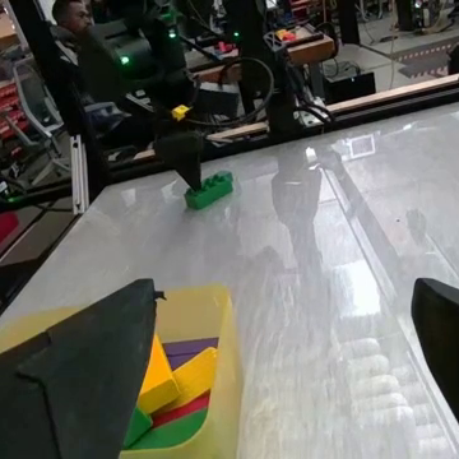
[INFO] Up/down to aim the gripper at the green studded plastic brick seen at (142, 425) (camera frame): down
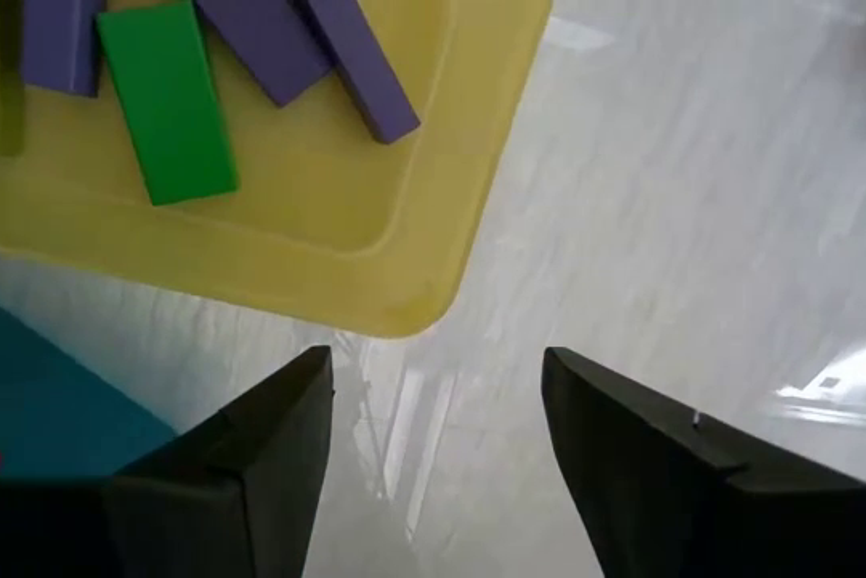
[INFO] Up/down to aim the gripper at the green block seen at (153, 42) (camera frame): up
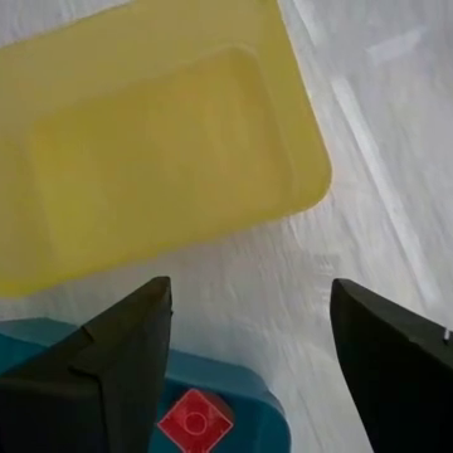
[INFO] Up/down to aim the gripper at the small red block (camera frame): down
